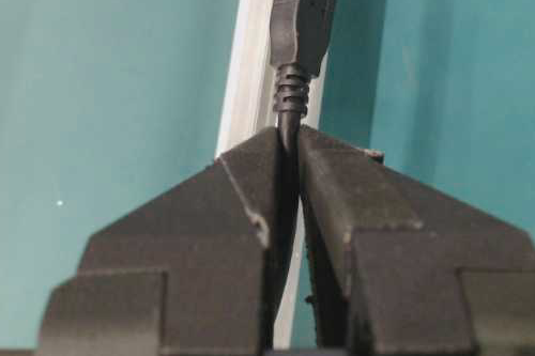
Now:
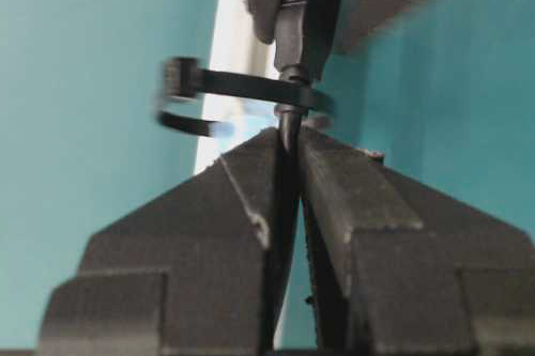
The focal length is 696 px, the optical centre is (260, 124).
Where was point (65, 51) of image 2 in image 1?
out of view
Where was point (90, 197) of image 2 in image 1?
out of view
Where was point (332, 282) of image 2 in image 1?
on the gripper
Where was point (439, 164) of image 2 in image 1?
out of view
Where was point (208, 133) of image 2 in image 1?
out of view
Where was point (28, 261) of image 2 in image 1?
[90, 49]
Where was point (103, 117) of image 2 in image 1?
out of view
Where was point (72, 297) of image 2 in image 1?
on the gripper
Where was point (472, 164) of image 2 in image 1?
out of view
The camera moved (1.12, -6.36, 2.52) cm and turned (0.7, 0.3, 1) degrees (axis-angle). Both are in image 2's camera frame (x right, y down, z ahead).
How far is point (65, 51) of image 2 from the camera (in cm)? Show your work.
Same point in image 1: out of view, so can't triangulate
Estimated depth ≈ 22.7 cm
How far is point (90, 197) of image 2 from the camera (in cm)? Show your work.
Same point in image 1: out of view, so can't triangulate
Estimated depth ≈ 21.8 cm
